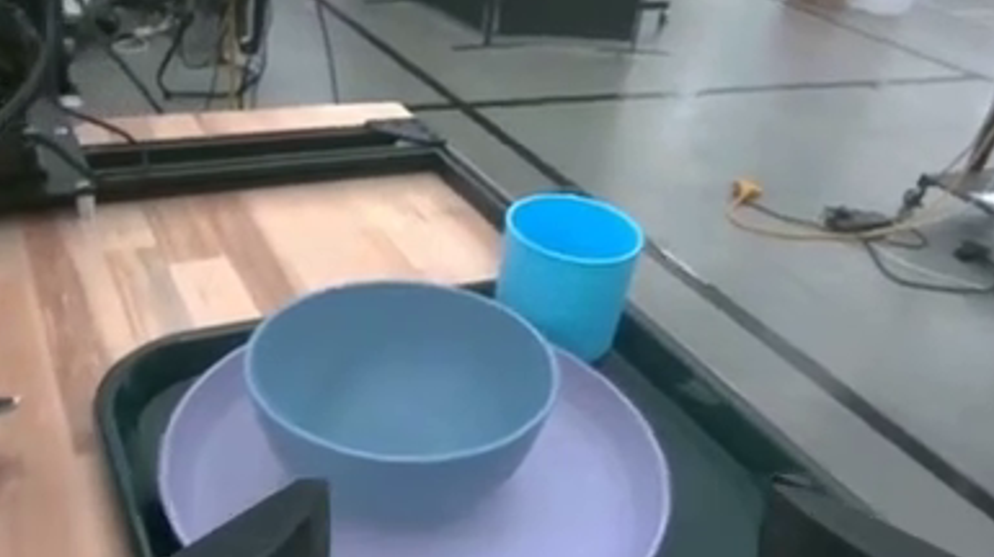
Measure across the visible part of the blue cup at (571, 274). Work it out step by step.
Physical span ≈ 8.0 cm
Edges: (503, 253), (626, 291)
Span in the image = sqrt((626 - 503)^2 + (291 - 253)^2) = 129 px
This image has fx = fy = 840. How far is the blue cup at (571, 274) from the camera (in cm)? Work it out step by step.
Distance = focal length * physical span / span in the image = 840 * 8.0 / 129 = 52.1 cm
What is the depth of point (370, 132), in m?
0.81
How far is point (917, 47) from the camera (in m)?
5.11
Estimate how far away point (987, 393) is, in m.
2.18
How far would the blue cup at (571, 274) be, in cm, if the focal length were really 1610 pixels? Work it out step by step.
Distance = focal length * physical span / span in the image = 1610 * 8.0 / 129 = 99.8 cm
